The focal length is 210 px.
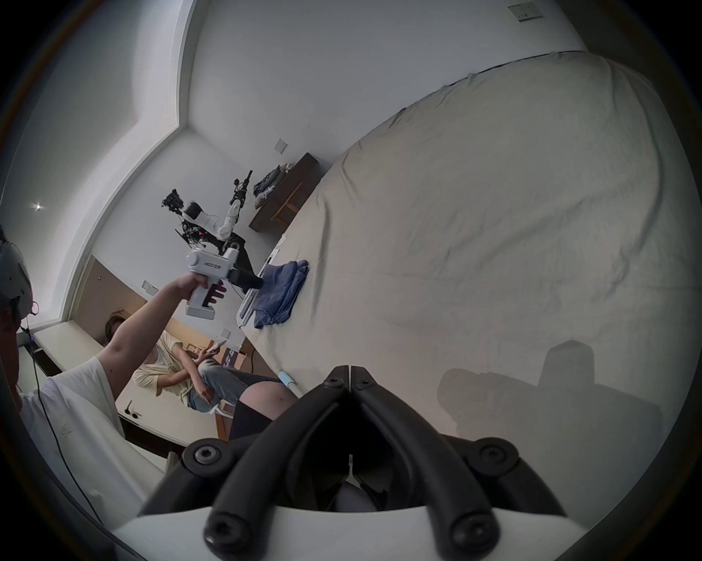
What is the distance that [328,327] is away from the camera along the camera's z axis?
352 millimetres

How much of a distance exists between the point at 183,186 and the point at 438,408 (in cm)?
281.9

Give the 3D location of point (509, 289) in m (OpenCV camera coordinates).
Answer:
(0.154, 0.008, 0.163)

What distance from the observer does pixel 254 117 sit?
1.387 metres

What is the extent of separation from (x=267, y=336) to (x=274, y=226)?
6.837 feet

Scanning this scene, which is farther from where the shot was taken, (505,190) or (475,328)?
(505,190)

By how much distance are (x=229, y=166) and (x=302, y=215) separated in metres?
1.839

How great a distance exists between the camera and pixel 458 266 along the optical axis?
22.4 centimetres

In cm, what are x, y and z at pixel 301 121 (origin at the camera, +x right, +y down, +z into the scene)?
(-40.5, -130.5, 134.6)

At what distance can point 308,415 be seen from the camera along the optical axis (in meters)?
0.065

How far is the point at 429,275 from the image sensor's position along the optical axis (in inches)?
9.90

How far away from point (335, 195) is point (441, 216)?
63.3cm

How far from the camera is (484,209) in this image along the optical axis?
9.14 inches

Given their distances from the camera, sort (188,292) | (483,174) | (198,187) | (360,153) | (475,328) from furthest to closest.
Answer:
(198,187), (360,153), (188,292), (483,174), (475,328)

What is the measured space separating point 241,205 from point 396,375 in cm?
170.9

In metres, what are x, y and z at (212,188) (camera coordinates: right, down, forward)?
(-1.624, -1.083, 1.926)

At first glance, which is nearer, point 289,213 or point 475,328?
point 475,328

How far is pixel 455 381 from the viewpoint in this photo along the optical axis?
0.160 m

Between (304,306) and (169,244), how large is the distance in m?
2.254

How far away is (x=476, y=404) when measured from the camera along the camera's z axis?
0.439ft

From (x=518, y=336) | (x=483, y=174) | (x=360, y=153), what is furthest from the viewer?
(x=360, y=153)

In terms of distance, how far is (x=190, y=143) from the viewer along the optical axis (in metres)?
1.691

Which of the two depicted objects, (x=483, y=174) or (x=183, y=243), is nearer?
(x=483, y=174)
